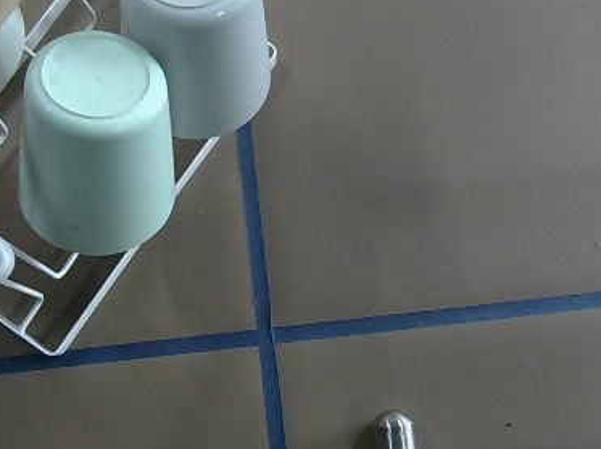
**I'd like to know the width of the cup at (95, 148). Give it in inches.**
~2.5 in.

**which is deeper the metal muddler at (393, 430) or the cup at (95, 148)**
The metal muddler.

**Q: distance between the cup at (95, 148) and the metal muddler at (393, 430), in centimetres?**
~23.0 cm.

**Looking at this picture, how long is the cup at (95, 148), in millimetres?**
~100 mm.

